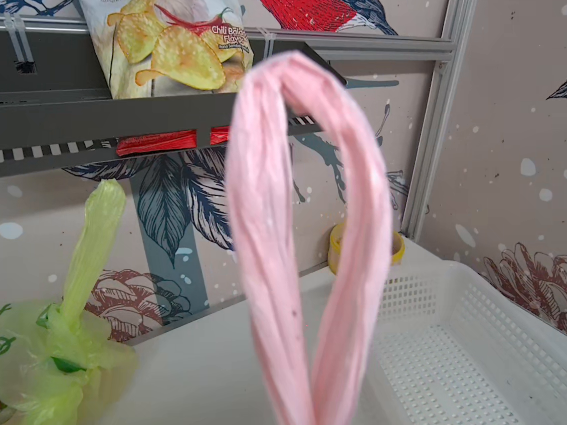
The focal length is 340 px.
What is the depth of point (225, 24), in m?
0.37
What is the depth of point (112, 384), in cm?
37.6
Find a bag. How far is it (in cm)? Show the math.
Location: (159, 3)
Opposite edges: (88, 26), (241, 17)
Span in pixels = sqrt((241 - 88)^2 + (26 - 17)^2) = 153 px
Physical span: about 15.4 cm
Distance = focal length * physical span / span in pixels = 340 * 15.4 / 153 = 34.2 cm
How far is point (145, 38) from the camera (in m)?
0.33
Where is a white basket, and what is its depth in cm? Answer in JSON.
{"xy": [470, 385], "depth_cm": 52.2}
